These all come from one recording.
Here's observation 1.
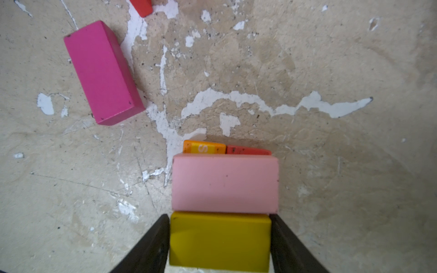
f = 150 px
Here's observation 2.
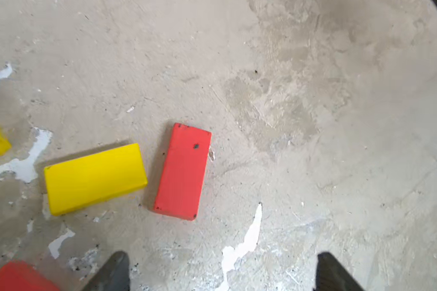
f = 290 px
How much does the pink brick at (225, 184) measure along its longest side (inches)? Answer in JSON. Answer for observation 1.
{"estimate_in": 2.3}

